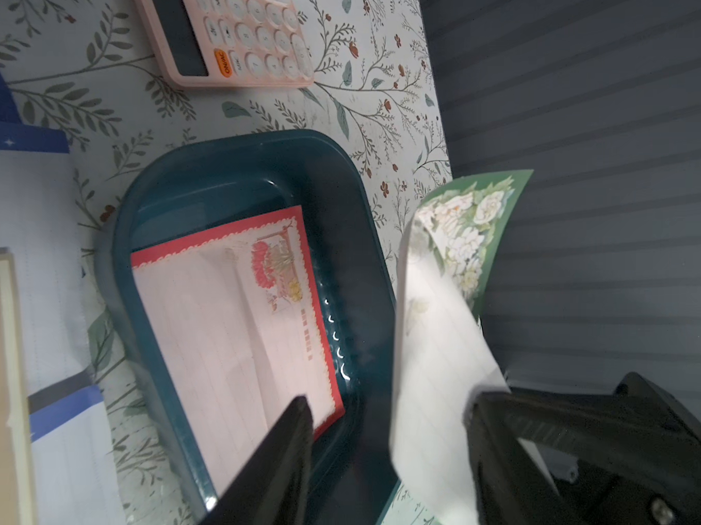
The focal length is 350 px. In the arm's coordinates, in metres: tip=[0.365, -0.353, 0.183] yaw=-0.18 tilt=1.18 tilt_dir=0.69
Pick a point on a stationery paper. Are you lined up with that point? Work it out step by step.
Stationery paper: at (225, 282)
Spot straight below the gripper: (128, 378)
Gap right in the picture ≈ 0.044 m
Gap up in the picture ≈ 0.050 m
Picture right, in the arm's axes = (cos(yaw), sin(yaw)) = (cos(-0.18), sin(-0.18)) = (0.984, -0.179)
Picture up, in the arm's axes = (-sin(yaw), cos(yaw)) = (0.179, 0.984)
Move = gap right × picture right + gap up × picture up = 0.044 × (0.984, -0.179) + 0.050 × (0.179, 0.984) = (0.052, 0.041) m
Goal = tip + move = (0.365, -0.353) + (0.052, 0.041) = (0.417, -0.312) m
Distance to move = √(0.052² + 0.041²) = 0.066 m
Lined up (within 0.02 m)? 0.066 ≥ 0.02, so no
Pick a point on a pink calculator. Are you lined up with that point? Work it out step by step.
Pink calculator: at (218, 12)
Spot straight below the gripper: (128, 378)
Gap right in the picture ≈ 0.004 m
Gap up in the picture ≈ 0.214 m
Picture right, in the arm's axes = (cos(yaw), sin(yaw)) = (cos(-0.18), sin(-0.18)) = (0.984, -0.179)
Picture up, in the arm's axes = (-sin(yaw), cos(yaw)) = (0.179, 0.984)
Move = gap right × picture right + gap up × picture up = 0.004 × (0.984, -0.179) + 0.214 × (0.179, 0.984) = (0.042, 0.210) m
Goal = tip + move = (0.365, -0.353) + (0.042, 0.210) = (0.407, -0.143) m
Distance to move = √(0.042² + 0.210²) = 0.214 m
Lined up (within 0.02 m)? 0.214 ≥ 0.02, so no
